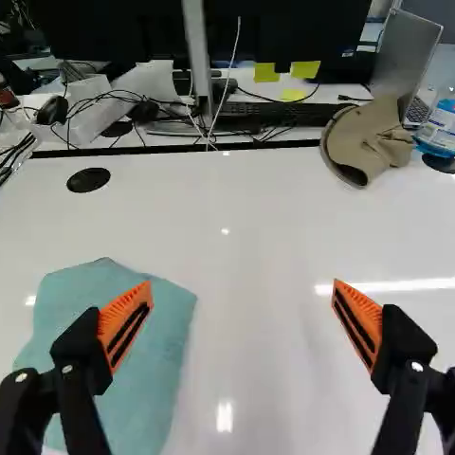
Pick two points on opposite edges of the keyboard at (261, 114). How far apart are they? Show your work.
Real size: about 30.9 cm
Edge pixels: (219, 114), (332, 116)
Size in the image = sqrt((332 - 219)^2 + (116 - 114)^2) = 113 px
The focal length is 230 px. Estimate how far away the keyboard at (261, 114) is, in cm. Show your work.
Distance from the camera = focal length * real size / size in the image = 230 * 30.9 / 113 = 62.9 cm
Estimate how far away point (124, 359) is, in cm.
26.5
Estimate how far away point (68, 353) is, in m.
0.10
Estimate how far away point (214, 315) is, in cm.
30.9
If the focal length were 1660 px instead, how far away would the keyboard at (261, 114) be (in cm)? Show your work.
Distance from the camera = focal length * real size / size in the image = 1660 * 30.9 / 113 = 453.9 cm
